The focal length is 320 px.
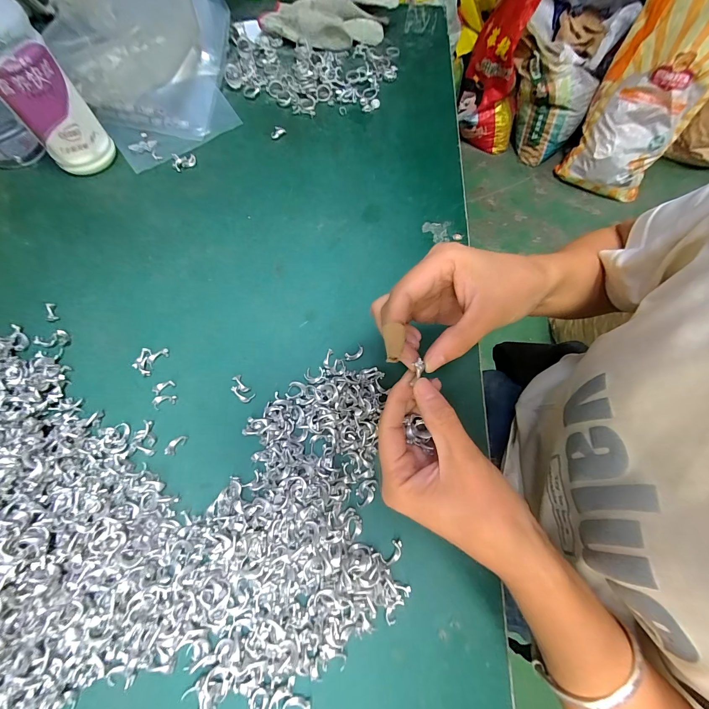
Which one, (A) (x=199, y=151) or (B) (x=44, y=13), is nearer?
(A) (x=199, y=151)

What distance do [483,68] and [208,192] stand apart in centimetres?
143.3

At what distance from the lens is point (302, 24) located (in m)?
0.457

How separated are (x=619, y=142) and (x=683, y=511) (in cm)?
166.7

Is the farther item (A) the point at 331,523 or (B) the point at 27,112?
(B) the point at 27,112

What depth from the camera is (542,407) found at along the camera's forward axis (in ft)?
1.112

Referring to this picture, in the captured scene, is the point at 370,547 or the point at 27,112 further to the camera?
the point at 27,112

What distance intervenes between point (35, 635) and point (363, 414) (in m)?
0.270

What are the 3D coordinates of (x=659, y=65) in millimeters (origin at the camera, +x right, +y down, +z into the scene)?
(1069, -1013, 1117)

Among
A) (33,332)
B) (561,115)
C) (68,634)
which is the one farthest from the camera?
(561,115)

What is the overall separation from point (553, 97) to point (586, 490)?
5.576ft

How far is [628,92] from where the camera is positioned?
3.872 ft

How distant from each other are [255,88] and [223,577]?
575mm

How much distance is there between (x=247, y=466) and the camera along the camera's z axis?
27.3 centimetres

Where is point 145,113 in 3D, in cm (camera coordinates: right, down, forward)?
(-26.5, -30.6, 40.5)

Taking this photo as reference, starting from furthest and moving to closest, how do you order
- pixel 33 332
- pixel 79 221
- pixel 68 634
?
pixel 79 221 → pixel 33 332 → pixel 68 634

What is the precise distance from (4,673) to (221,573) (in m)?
0.139

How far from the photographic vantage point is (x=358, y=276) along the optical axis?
345 millimetres

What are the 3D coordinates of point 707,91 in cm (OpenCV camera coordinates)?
(123.4, -92.1, 111.5)

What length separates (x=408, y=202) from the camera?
0.386 metres

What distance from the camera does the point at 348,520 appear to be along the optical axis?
257 millimetres

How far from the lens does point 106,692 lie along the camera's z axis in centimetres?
21.7

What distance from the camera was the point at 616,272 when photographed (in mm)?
264
